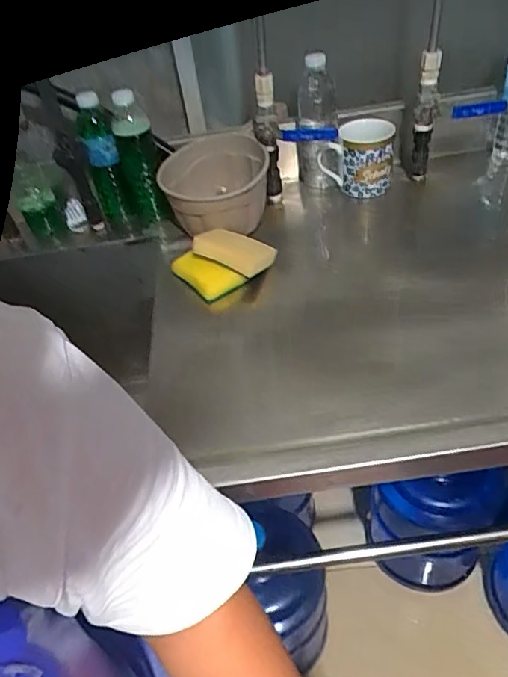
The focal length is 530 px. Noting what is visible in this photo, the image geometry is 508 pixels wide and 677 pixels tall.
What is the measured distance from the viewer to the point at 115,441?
10.09 inches

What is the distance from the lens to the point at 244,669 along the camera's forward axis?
370 millimetres

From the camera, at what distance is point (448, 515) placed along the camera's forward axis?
1047mm

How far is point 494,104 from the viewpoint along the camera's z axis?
2.612ft

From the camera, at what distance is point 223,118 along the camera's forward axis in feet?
3.287

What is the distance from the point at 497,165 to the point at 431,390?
1.824 feet

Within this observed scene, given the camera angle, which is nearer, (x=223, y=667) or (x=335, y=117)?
(x=223, y=667)

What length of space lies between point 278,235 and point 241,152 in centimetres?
15.0

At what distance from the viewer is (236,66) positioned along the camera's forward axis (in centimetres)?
91.0

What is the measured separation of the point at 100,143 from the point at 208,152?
0.180 metres

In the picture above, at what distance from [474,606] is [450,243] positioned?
33.50 inches

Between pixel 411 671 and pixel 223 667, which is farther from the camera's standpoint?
pixel 411 671

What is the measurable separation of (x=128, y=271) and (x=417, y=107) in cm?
58.5

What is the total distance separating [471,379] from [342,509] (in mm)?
922

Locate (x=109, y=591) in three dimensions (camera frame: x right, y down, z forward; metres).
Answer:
(-0.077, 0.134, 0.279)

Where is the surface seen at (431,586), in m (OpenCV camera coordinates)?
(0.419, 0.587, 1.244)

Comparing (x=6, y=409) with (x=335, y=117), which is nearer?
(x=6, y=409)

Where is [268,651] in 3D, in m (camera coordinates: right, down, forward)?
(0.011, 0.226, 0.380)

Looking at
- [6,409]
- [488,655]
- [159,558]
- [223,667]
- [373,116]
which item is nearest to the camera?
[6,409]

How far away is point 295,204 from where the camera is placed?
969 millimetres

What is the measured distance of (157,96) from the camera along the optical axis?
101.2cm

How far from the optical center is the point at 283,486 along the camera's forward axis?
1.824 feet

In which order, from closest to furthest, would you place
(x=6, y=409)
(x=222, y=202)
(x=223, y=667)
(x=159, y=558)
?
(x=6, y=409) < (x=159, y=558) < (x=223, y=667) < (x=222, y=202)
